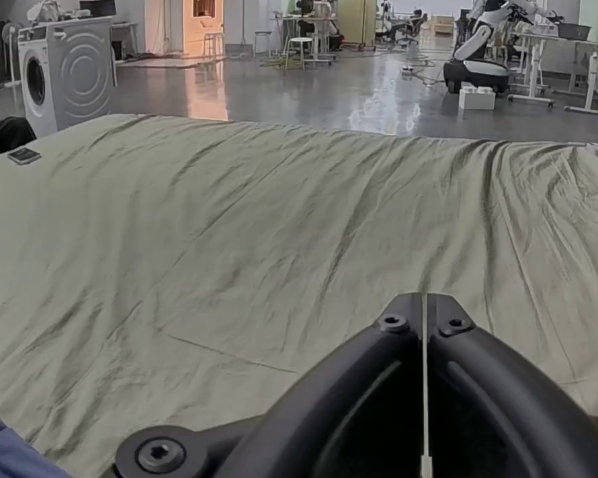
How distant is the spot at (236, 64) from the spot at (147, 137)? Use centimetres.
550.1 centimetres or so.
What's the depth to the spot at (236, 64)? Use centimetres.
Around 588.5 centimetres.
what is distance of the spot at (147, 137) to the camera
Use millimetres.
Maybe 1039 millimetres.
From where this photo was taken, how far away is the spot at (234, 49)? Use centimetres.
It's 666.3 centimetres away.
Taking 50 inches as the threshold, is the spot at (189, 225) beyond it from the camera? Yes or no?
no
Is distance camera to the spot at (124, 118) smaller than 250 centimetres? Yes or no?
yes
